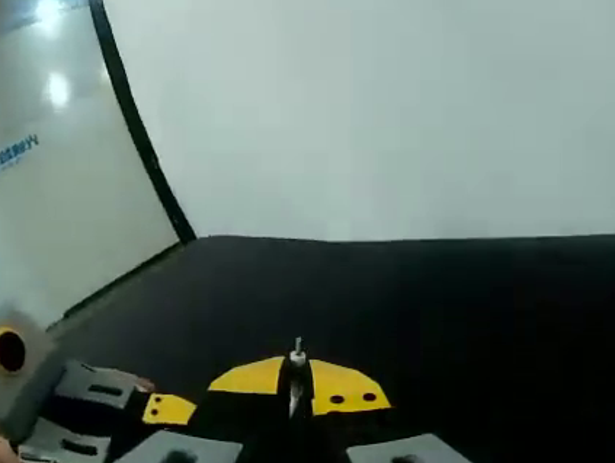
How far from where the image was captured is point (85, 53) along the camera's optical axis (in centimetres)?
69.3

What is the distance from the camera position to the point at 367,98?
0.29m

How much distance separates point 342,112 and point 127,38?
29.84 inches

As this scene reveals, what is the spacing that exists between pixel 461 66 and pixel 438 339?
0.711 ft

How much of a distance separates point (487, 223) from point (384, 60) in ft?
0.61

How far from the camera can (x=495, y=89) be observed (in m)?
0.20

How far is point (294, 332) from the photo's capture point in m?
0.27

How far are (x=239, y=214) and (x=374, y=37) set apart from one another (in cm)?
46.2

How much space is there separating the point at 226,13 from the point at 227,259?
1.397ft

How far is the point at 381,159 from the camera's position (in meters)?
0.32

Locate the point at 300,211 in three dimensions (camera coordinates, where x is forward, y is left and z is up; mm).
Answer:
(475, 11, 30)

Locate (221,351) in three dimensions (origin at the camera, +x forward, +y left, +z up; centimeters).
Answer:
(28.2, 8.5, -12.0)

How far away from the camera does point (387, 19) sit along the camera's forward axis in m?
0.23

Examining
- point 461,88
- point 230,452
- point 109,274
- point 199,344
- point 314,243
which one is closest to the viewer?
point 230,452

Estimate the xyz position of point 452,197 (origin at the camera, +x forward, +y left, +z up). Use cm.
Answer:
(28.0, -14.4, 3.3)

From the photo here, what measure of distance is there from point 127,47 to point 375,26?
801 mm

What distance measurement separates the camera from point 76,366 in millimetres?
147

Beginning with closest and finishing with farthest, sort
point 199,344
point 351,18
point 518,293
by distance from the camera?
point 518,293 < point 351,18 < point 199,344

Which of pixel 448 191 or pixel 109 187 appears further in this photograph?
pixel 109 187

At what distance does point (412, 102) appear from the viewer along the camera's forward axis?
260 mm

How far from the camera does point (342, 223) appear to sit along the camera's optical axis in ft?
1.37

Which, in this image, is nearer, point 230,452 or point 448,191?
point 230,452

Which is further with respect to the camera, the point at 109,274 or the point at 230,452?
the point at 109,274
